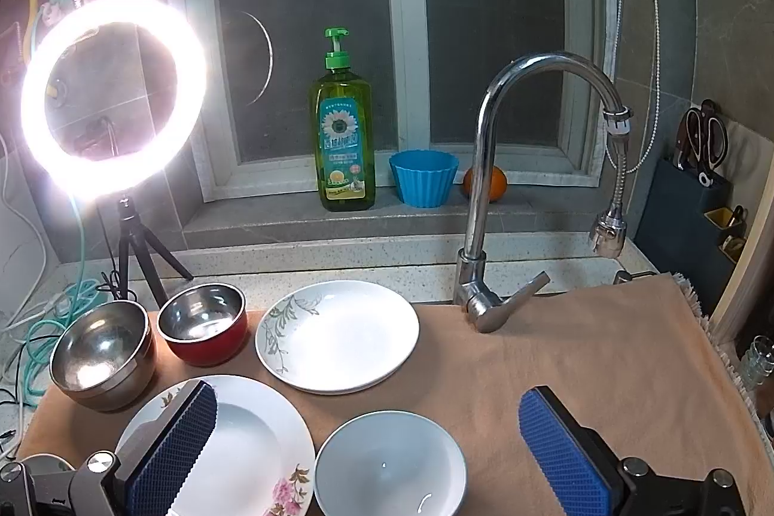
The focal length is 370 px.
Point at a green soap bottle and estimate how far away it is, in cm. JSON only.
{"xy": [341, 103], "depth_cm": 47.1}
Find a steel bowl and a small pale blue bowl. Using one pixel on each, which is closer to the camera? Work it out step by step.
Steel bowl: pixel (101, 362), depth ≈ 36.3 cm
Small pale blue bowl: pixel (424, 176), depth ≈ 53.0 cm
Compare the depths: 36.3 < 53.0
Closer to the camera: steel bowl
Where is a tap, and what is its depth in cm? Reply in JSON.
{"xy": [487, 310], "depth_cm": 39.6}
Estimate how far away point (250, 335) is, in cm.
43.5
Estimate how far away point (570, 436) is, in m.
0.08
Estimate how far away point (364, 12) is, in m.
0.49
